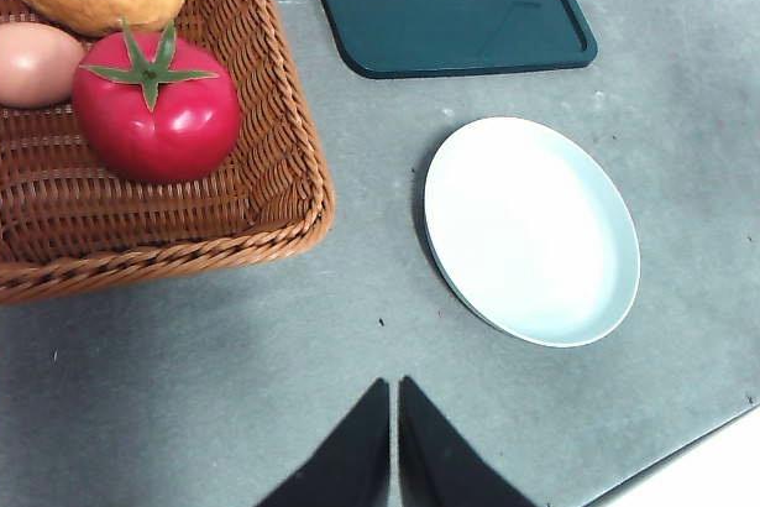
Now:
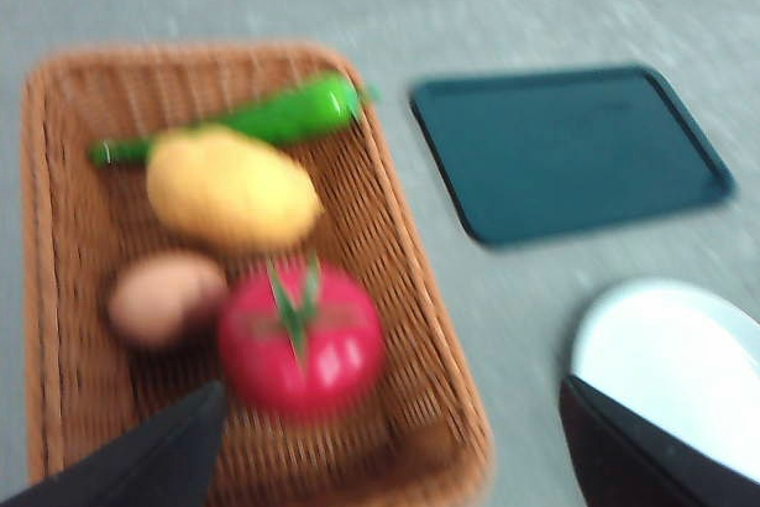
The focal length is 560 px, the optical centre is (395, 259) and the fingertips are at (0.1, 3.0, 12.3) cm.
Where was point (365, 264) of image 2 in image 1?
[232, 57]
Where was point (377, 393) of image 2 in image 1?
[239, 176]
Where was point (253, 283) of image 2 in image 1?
[108, 41]
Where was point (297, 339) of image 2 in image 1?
[149, 92]
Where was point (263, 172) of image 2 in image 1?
out of view
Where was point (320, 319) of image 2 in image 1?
[172, 77]
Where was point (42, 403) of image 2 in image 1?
out of view
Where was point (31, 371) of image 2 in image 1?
out of view
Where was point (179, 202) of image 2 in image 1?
out of view
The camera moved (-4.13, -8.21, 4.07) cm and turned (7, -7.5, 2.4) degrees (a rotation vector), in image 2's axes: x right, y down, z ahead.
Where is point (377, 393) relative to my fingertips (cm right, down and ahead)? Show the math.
Same point in image 1: (239, 176)
Lens distortion: small
Without the rotation = (239, 176) rotated by (-7, 7.5, -2.4) degrees = (315, 251)
Parallax in y = 251 - 393 = -142 px
Pixels from centre = 251 - 259 = -8 px
Depth = (focal length * move down - pixels from centre * move ahead) / parallax = (560 * (-8.21) - (-8) * 4.07) / (-142) = (-4597.6 - (-32.56)) / (-142) = -4565.04 / (-142) = 32.1 cm
Right of the camera = (x - centre x) * depth / focal length = (377 - 395) * 32.1 / 560 = -1.0 cm
Down from the camera = (y - centre y) * depth / focal length = (393 - 259) * 32.1 / 560 = 7.7 cm
Offset = (right, down, depth) - fingertips = (-1.0, 7.7, 32.1) - (0.1, 3.0, 12.3) = (-1.1, 4.7, 19.8) cm
Between the fingers? no
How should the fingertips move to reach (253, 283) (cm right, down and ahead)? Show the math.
Same point in image 1: (108, 41)
Lens distortion: small
Without the rotation = (108, 41) rotated by (-7, 7.5, -2.4) degrees = (197, 136)
Parallax in y = 136 - 283 = -147 px
Pixels from centre = 136 - 259 = -123 px
Depth = (focal length * move down - pixels from centre * move ahead) / parallax = (560 * (-8.21) - (-123) * 4.07) / (-147) = (-4597.6 - (-500.61)) / (-147) = -4096.99 / (-147) = 27.9 cm
Right of the camera = (x - centre x) * depth / focal length = (253 - 395) * 27.9 / 560 = -7.1 cm
Down from the camera = (y - centre y) * depth / focal length = (283 - 259) * 27.9 / 560 = 1.2 cm
Offset = (right, down, depth) - fingertips = (-7.1, 1.2, 27.9) - (0.1, 3.0, 12.3) = (-7.2, -1.8, 15.6) cm
Between the fingers? no
